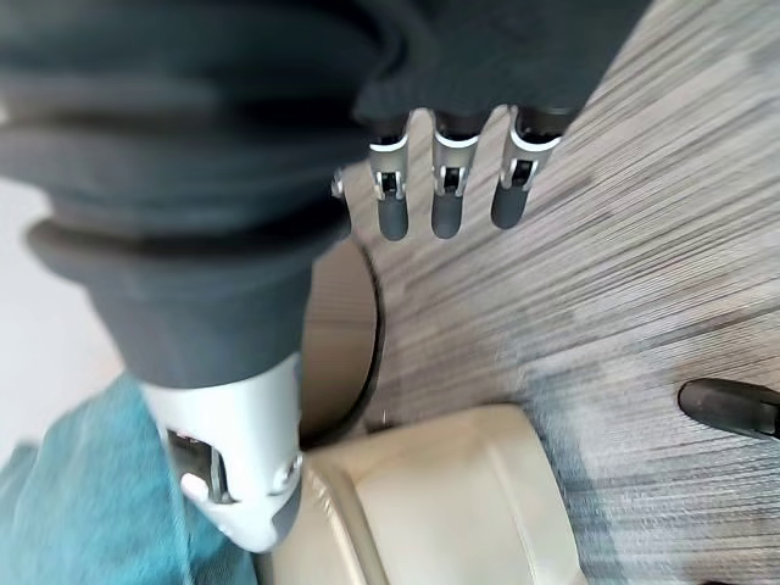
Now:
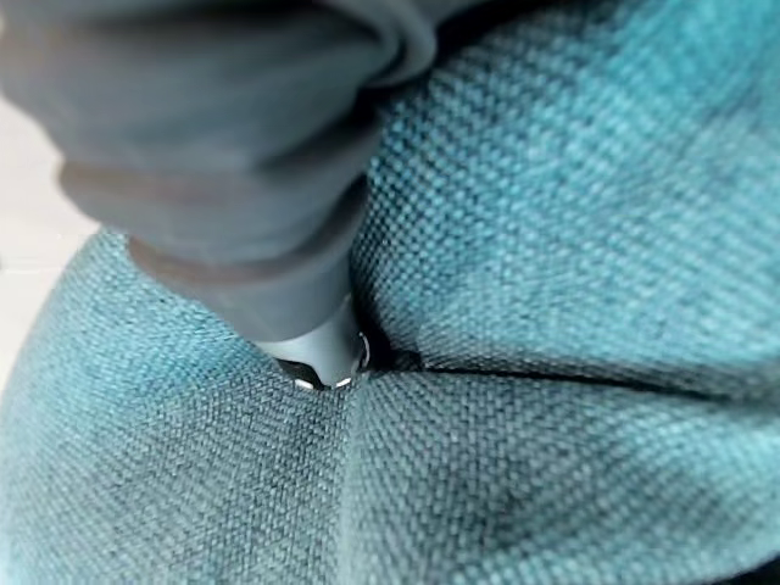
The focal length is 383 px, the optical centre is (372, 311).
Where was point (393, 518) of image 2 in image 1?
out of view
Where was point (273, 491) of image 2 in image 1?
out of view
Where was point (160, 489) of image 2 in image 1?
out of view
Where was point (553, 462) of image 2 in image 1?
out of view
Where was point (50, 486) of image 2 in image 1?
out of view
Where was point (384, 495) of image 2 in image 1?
out of view
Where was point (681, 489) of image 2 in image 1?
out of view
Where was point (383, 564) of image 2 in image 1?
out of view
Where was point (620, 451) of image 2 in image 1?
out of view
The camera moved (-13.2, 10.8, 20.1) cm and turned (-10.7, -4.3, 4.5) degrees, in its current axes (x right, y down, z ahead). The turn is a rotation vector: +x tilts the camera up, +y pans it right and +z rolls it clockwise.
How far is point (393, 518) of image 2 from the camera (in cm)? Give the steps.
Match in image 1: out of view, so can't triangulate
Depth by eye ≈ 7.8 cm
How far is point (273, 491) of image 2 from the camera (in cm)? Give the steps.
Match in image 1: out of view, so can't triangulate
Depth by eye ≈ 9.0 cm
